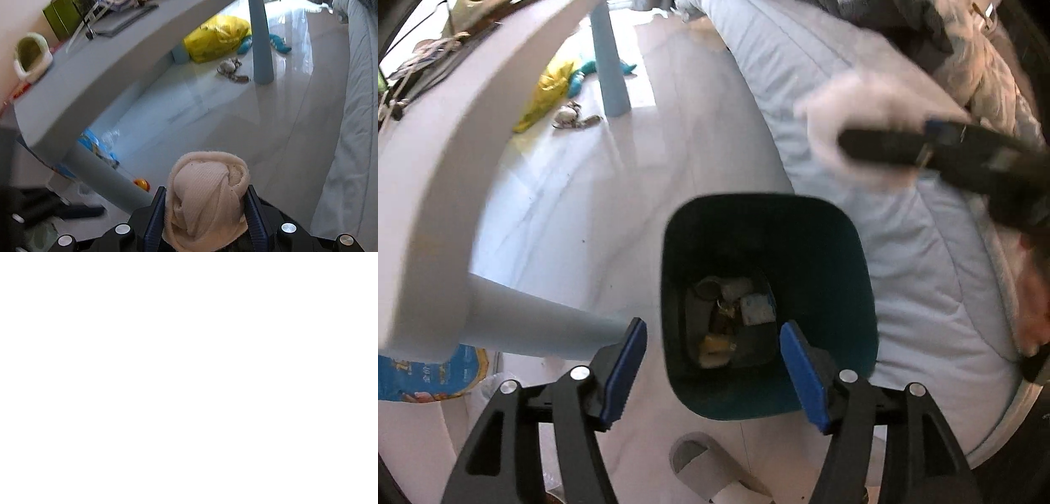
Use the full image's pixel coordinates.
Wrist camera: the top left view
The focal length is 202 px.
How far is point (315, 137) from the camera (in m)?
0.599
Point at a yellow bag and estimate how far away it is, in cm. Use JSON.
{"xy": [215, 37], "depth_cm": 88.5}
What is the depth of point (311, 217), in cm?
46.4
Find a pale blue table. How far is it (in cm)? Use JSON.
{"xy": [139, 46], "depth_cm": 25.5}
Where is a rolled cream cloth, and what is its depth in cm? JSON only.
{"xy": [209, 192], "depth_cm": 9.4}
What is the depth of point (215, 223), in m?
0.091
